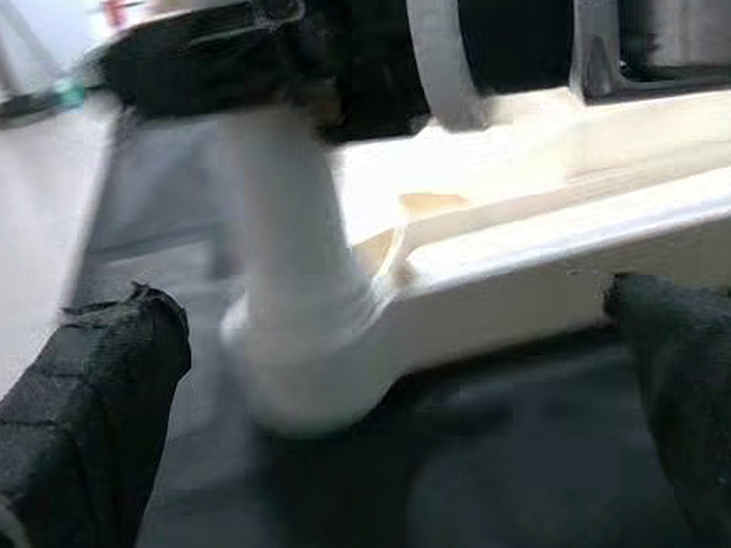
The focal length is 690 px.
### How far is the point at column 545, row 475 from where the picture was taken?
approx. 20.7 cm

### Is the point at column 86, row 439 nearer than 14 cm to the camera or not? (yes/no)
yes

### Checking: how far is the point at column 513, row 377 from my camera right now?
approx. 24.3 cm

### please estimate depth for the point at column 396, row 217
approx. 28.9 cm

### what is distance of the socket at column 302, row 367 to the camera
approx. 22.4 cm

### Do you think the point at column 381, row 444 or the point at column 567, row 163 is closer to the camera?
the point at column 381, row 444

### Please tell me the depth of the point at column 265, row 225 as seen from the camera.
approx. 20.5 cm

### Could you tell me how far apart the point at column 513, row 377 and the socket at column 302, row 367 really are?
approx. 7.5 cm

